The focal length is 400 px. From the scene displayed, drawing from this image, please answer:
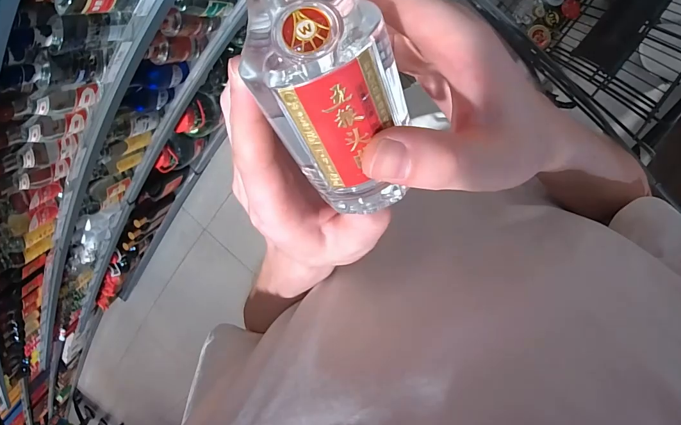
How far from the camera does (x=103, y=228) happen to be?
3.993 ft

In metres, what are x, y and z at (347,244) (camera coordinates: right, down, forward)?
(0.004, 0.018, 0.215)

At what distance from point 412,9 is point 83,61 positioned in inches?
28.80

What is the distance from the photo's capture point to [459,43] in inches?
5.66

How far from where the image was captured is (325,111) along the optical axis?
0.410ft

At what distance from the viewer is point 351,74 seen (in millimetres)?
119

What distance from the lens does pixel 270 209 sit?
0.628ft

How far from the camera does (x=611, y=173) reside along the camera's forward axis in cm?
24.8

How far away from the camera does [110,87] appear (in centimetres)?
67.5

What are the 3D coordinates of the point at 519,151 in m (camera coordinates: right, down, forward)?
(0.079, -0.026, 0.160)

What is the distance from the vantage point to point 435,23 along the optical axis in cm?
13.8

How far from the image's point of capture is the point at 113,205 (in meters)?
1.175

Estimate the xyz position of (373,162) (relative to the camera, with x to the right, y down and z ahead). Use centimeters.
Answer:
(1.1, -1.7, 13.1)
